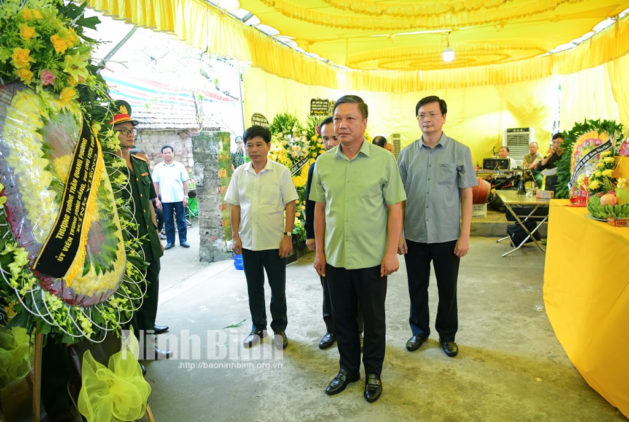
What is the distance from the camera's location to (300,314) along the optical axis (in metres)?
3.76

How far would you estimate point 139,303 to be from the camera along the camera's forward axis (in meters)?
2.49

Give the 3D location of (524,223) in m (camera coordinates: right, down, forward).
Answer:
(2.89, 0.18, 5.89)

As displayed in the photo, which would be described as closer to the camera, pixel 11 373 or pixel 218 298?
pixel 11 373

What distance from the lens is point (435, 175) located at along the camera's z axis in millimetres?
2777

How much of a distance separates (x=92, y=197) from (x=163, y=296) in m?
2.64

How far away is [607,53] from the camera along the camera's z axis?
7.09 meters

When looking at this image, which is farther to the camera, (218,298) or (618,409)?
(218,298)

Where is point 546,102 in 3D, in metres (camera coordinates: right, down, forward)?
(5.31, -2.47, 9.80)

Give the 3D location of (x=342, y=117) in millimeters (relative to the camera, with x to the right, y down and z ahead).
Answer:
(148, -493, 2266)

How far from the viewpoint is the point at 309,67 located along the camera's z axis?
26.6ft

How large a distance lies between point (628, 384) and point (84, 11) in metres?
3.29

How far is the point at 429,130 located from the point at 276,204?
1166 mm

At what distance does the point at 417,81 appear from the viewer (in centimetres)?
1050

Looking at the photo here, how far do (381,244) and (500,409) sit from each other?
1.08 meters

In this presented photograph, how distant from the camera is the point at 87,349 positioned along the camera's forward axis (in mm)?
2123

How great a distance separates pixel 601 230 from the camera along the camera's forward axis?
2.54 meters

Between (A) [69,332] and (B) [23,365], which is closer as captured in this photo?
(A) [69,332]

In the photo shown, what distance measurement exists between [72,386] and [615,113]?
338 inches

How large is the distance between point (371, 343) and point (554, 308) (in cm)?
174

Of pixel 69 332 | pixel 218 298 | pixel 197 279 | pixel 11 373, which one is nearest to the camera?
pixel 69 332

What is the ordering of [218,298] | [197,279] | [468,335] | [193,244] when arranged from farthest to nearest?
[193,244]
[197,279]
[218,298]
[468,335]

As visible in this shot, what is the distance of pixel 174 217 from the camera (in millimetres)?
7254
